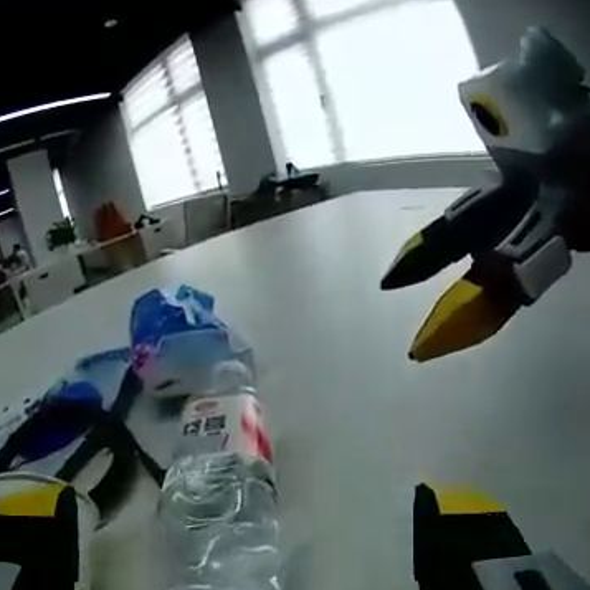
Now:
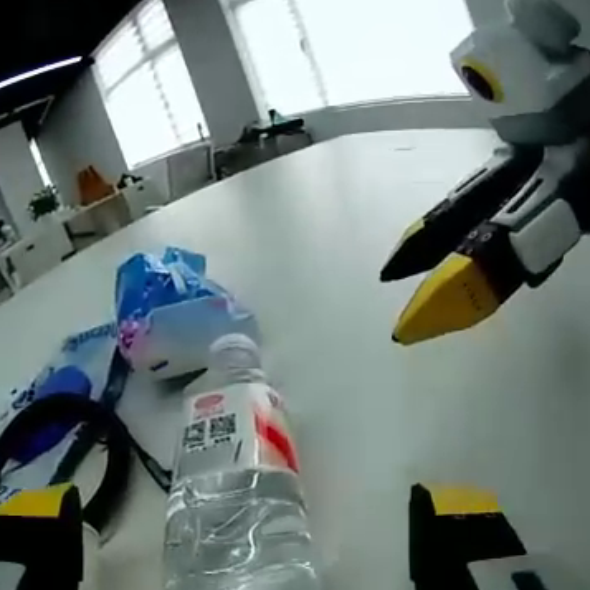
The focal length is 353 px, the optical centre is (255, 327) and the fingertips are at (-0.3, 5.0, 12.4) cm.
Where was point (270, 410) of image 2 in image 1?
[254, 416]
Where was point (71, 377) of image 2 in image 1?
[84, 391]
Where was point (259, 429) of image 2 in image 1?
[244, 428]
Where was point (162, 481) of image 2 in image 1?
[159, 477]
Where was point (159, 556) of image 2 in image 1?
[150, 537]
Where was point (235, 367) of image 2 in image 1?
[229, 384]
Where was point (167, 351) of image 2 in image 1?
[174, 372]
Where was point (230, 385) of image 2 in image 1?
[224, 396]
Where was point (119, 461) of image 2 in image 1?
[122, 460]
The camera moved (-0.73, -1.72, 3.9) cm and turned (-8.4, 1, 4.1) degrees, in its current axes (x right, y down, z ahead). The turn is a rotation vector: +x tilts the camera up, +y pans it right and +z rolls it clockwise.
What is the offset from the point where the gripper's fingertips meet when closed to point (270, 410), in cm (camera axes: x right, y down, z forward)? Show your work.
In image 1: (254, 416)
Lens distortion: small
Without the rotation = (254, 416) rotated by (8.4, -1, -4.1) degrees = (252, 363)
Shift in y = 363 - 410 = -47 px
Pixels from centre = 363 - 327 = 36 px
Depth = (focal length * move down - pixels from centre * move ahead) / shift = (353 * (-1.72) - 36 * 3.9) / (-47) = (-607.16 - 140.4) / (-47) = -747.56 / (-47) = 15.9 cm
Right of the camera = (x - centre x) * depth / focal length = (270 - 255) * 15.9 / 353 = 0.7 cm
Down from the camera = (y - centre y) * depth / focal length = (410 - 327) * 15.9 / 353 = 3.7 cm
From the fingertips = (right, down, depth) - fingertips = (0.7, 3.7, 15.9) - (-0.3, 5.0, 12.4) = (1.0, -1.3, 3.5) cm
Between the fingers? no
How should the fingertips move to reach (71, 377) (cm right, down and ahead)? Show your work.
In image 1: (84, 391)
Lens distortion: too large to triangulate
Estimated depth ~ 28.8 cm
Right of the camera ~ -16.7 cm
Down from the camera ~ 4.6 cm
From the fingertips = (right, down, depth) - fingertips = (-16.7, 4.6, 28.8) - (-0.3, 5.0, 12.4) = (-16.4, -0.4, 16.4) cm
Between the fingers? no
